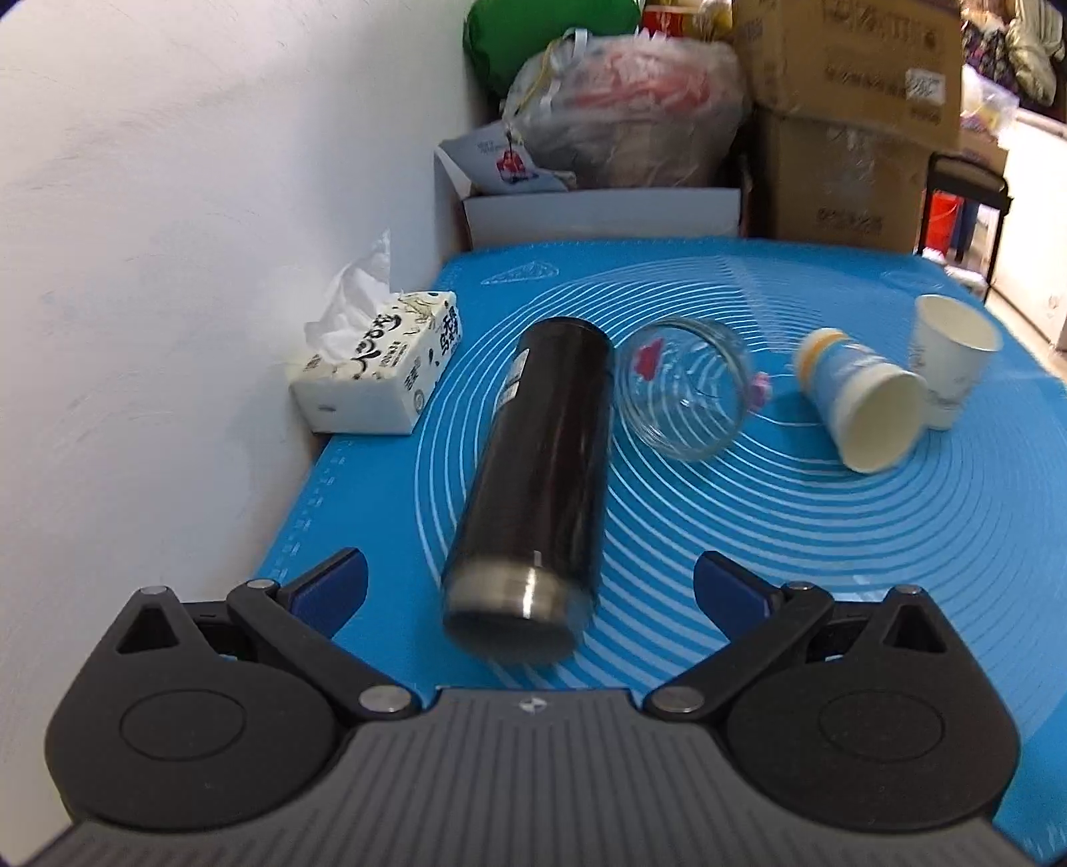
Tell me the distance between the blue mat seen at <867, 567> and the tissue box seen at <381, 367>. Close to 30.9 cm.
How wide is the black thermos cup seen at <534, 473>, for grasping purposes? The black thermos cup seen at <534, 473>: about 5.7 cm.
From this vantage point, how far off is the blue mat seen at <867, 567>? 20.7 cm or so.
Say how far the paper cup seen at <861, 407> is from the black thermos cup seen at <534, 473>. ~18.2 cm
